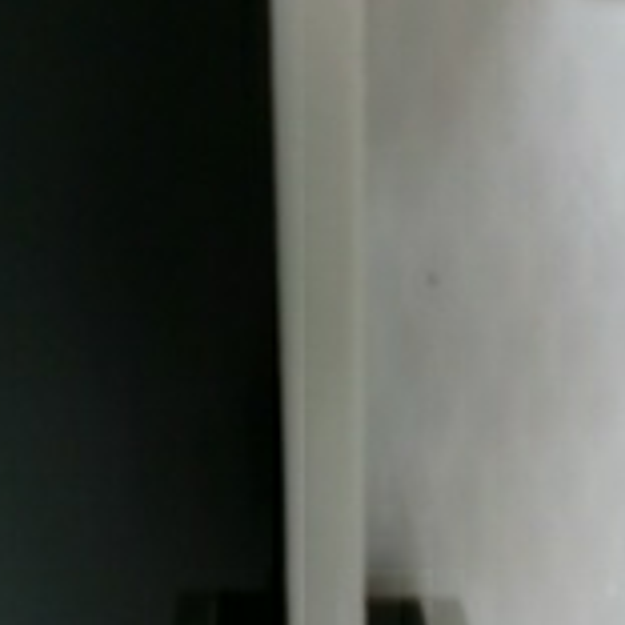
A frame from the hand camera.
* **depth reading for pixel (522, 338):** 7.5 cm
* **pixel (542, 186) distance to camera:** 7.6 cm
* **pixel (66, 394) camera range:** 8.4 cm
